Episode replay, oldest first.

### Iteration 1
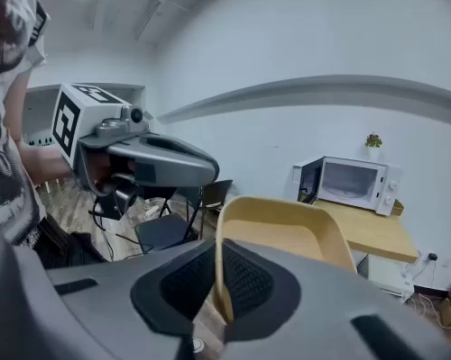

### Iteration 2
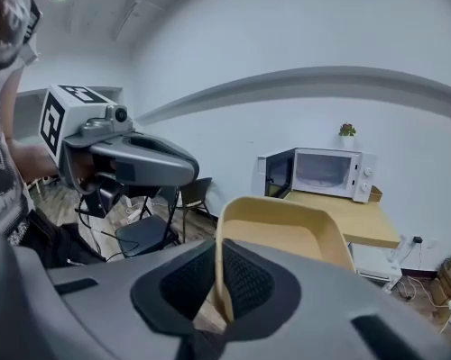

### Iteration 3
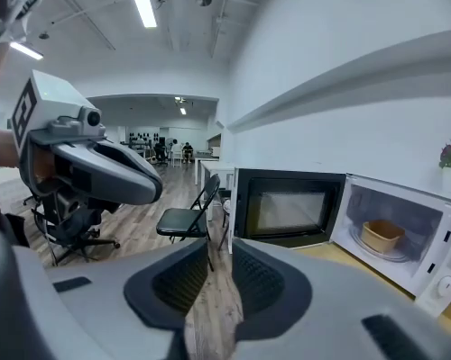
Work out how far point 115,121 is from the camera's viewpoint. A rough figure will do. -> approx. 12 ft
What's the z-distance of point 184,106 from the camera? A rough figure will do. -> approx. 14 ft
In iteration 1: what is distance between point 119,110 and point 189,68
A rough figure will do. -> approx. 6 ft
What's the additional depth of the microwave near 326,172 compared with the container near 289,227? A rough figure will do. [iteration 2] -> approx. 2 ft
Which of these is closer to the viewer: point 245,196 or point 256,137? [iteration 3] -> point 245,196
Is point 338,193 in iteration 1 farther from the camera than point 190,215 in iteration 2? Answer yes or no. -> no
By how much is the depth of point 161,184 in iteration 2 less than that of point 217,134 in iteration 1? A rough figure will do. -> 5 ft
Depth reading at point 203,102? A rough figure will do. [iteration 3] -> approx. 14 ft
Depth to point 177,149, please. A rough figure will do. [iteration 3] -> approx. 15 ft
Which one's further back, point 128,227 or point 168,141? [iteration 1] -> point 128,227
